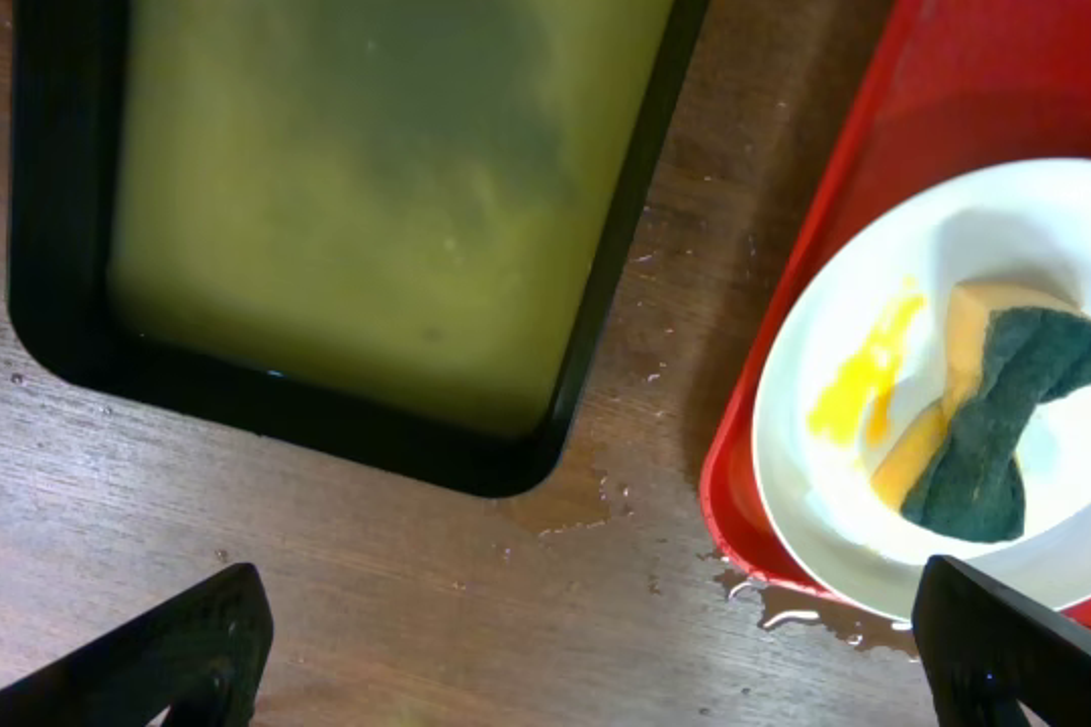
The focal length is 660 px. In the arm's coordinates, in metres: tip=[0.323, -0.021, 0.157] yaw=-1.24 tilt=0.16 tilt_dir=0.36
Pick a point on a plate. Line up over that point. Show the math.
Plate: at (1083, 229)
Spot straight below the gripper: (597, 335)
Offset right in the picture: about 0.177 m
Offset up in the picture: about 0.040 m
Picture right, in the arm's axes = (cos(yaw), sin(yaw)) = (cos(-1.24), sin(-1.24)) = (0.325, -0.946)
Picture up, in the arm's axes = (-sin(yaw), cos(yaw)) = (0.946, 0.325)
Move = offset right * picture right + offset up * picture up = 0.177 * (0.325, -0.946) + 0.040 * (0.946, 0.325) = (0.095, -0.154) m
New position = tip + move = (0.323, -0.021) + (0.095, -0.154) = (0.418, -0.175) m
Distance to move = sqrt(0.095^2 + (-0.154)^2) = 0.181 m
Already lined up (within 0.02 m)? 0.181 >= 0.02, so no
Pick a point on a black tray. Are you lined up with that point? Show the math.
Black tray: at (71, 29)
Spot straight below the gripper: (597, 335)
Offset right in the picture: about -0.160 m
Offset up in the picture: about 0.099 m
Picture right, in the arm's axes = (cos(yaw), sin(yaw)) = (cos(-1.24), sin(-1.24)) = (0.325, -0.946)
Picture up, in the arm's axes = (-sin(yaw), cos(yaw)) = (0.946, 0.325)
Move = offset right * picture right + offset up * picture up = -0.160 * (0.325, -0.946) + 0.099 * (0.946, 0.325) = (0.042, 0.184) m
New position = tip + move = (0.323, -0.021) + (0.042, 0.184) = (0.365, 0.163) m
Distance to move = sqrt(0.042^2 + 0.184^2) = 0.189 m
Lined up (within 0.02 m)? 0.189 >= 0.02, so no
